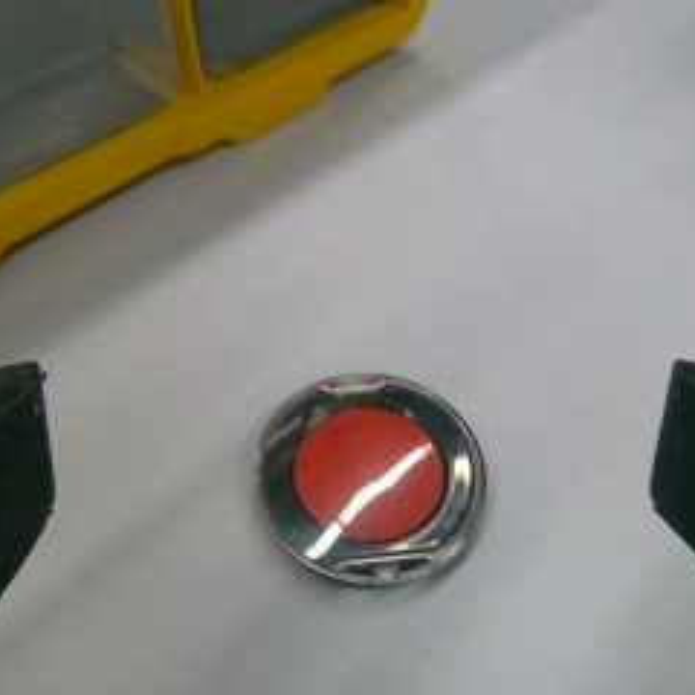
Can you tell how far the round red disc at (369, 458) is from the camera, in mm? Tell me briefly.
The round red disc at (369, 458) appears at a camera distance of 172 mm.
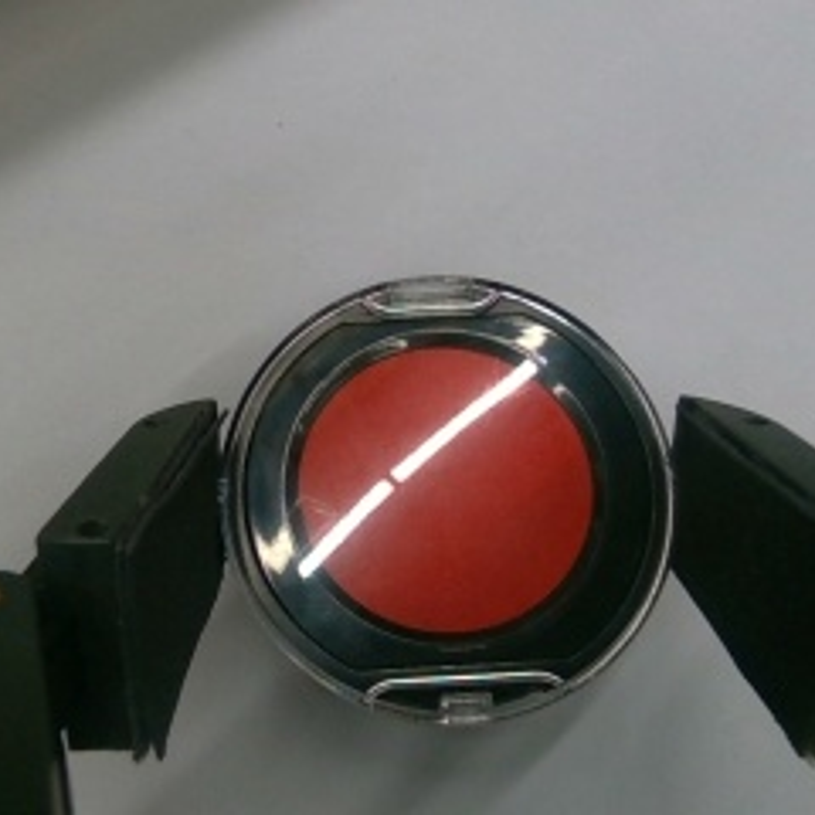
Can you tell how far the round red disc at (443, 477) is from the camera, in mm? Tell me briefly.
The round red disc at (443, 477) appears at a camera distance of 86 mm.
